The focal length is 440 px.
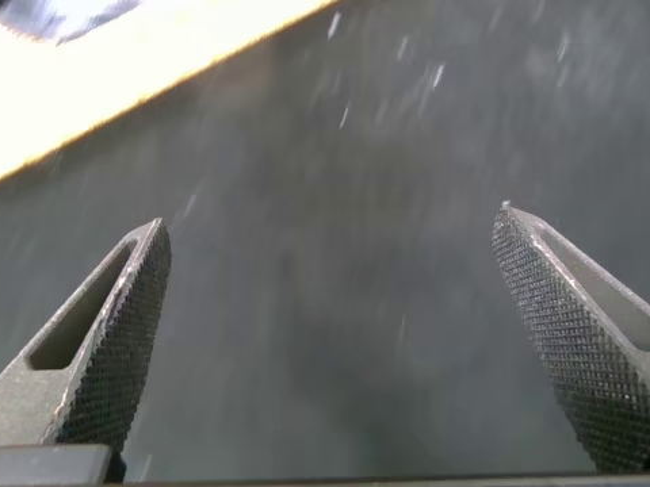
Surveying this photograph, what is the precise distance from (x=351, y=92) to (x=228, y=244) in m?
0.148

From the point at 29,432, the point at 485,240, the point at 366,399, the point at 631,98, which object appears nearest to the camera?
the point at 29,432

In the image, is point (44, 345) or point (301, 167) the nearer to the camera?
point (44, 345)

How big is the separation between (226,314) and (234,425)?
0.235 feet

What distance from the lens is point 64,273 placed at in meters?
0.297

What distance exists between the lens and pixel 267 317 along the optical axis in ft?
0.967

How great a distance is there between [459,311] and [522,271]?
194mm

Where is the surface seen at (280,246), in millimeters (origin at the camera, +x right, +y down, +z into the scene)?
(-31, 2, 306)

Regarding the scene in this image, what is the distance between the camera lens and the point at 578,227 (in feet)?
1.031

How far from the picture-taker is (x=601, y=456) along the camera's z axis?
8.4 cm

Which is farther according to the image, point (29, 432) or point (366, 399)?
point (366, 399)

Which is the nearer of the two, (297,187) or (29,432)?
(29,432)

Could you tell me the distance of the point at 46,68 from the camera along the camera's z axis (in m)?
0.258

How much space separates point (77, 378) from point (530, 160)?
327 millimetres

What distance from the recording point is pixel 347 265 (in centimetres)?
30.4

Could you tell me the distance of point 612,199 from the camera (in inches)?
12.57

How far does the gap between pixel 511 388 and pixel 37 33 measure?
0.431 m

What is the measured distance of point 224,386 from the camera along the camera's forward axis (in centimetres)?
28.4

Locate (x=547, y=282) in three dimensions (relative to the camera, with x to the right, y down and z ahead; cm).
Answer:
(5.0, 0.9, 10.1)

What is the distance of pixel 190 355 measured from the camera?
287 mm

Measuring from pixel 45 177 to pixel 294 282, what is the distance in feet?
0.670

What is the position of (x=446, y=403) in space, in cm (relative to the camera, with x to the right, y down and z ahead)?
(7.7, 10.3, 28.7)

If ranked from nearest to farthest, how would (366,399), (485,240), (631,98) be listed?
(366,399) → (485,240) → (631,98)
